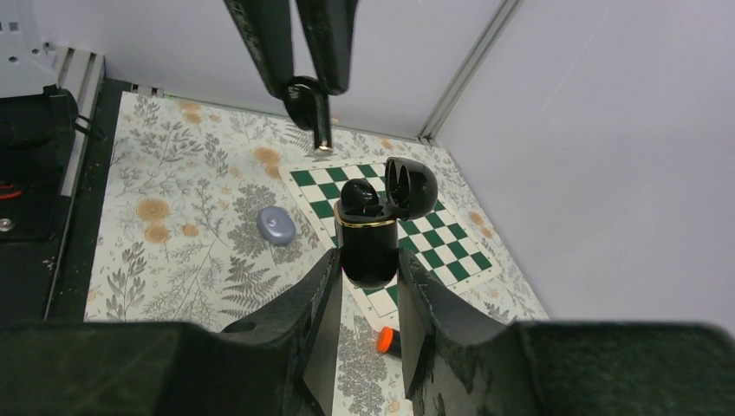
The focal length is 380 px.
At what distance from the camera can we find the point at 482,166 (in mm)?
862

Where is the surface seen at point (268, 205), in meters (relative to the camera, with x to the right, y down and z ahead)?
(-0.161, -0.010, 0.586)

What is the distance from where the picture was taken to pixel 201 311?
1.424 feet

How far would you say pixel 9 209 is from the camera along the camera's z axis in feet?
1.350

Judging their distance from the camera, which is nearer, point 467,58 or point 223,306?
point 223,306

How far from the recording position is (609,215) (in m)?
0.617

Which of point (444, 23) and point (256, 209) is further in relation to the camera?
point (444, 23)

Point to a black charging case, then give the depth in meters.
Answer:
[367,243], 0.135 meters

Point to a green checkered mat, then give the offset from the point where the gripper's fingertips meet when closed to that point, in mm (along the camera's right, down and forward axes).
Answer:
(434, 238), offset (120, 31, 556)

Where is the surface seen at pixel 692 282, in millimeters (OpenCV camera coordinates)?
(450, 99, 518)

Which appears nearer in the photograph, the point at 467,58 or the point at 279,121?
the point at 279,121

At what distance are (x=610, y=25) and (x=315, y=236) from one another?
0.607m

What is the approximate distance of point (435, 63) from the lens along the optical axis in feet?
2.858

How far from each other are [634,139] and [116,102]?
0.843m

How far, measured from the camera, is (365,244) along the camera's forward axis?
135 millimetres

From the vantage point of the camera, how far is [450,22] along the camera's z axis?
0.798 m

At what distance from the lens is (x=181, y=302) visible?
0.431m

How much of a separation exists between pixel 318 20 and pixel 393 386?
0.460 metres

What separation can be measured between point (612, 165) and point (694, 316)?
0.250m
